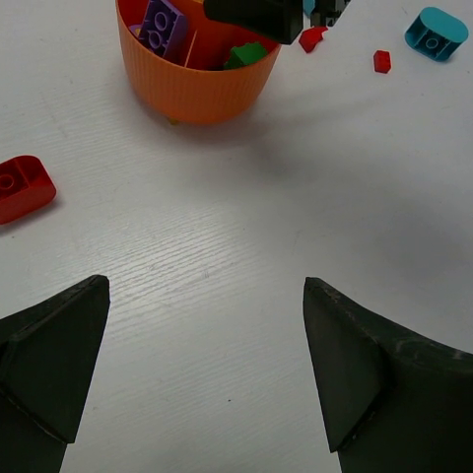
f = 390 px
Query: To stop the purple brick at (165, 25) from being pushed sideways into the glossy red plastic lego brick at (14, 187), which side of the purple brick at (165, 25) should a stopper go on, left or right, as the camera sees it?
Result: left
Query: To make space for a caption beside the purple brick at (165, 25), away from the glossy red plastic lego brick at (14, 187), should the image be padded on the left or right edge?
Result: right
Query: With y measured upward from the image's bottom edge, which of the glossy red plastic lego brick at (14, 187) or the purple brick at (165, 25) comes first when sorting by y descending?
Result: the purple brick
